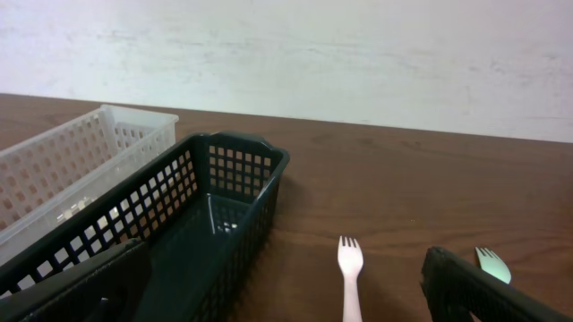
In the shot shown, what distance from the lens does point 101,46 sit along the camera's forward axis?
22.49 inches

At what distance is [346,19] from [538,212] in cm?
40.1

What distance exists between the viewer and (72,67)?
60.4 centimetres

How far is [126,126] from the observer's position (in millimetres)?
390

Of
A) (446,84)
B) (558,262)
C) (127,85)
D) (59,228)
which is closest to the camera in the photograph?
(59,228)

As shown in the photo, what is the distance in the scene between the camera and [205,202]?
0.368 metres

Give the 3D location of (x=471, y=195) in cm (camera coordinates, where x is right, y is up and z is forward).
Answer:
(26.6, -5.1, 40.9)

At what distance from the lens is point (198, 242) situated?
313 millimetres

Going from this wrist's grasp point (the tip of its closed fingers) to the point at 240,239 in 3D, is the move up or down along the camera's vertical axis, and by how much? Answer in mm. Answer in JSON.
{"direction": "down", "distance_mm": 27}

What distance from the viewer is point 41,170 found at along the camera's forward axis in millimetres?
324

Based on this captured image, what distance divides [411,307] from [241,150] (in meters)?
0.232

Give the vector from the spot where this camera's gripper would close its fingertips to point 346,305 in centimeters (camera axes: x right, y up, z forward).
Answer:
(5.6, -9.6, 16.5)

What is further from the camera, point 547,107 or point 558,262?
point 547,107

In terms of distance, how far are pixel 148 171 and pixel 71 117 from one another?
415 millimetres

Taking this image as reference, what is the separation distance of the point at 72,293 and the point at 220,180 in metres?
0.305

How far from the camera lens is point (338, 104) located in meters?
0.573

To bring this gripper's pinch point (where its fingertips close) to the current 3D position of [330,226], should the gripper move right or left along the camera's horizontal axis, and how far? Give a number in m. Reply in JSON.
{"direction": "right", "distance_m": 0.056}

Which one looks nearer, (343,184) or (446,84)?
(343,184)

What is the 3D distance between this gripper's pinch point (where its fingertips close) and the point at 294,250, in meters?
0.227

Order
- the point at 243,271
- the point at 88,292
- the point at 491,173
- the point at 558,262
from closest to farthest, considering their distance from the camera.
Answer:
the point at 88,292, the point at 243,271, the point at 558,262, the point at 491,173

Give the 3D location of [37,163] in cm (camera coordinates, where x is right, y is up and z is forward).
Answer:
(-27.3, -0.4, 31.8)

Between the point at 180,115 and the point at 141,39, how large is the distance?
0.158 meters

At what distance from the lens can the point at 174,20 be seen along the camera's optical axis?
526 millimetres

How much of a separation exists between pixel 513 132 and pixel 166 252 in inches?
25.55

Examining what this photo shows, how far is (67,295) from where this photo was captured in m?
0.063

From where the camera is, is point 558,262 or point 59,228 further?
point 558,262

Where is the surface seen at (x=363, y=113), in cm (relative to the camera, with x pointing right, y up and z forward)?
(15.7, 9.3, 57.7)
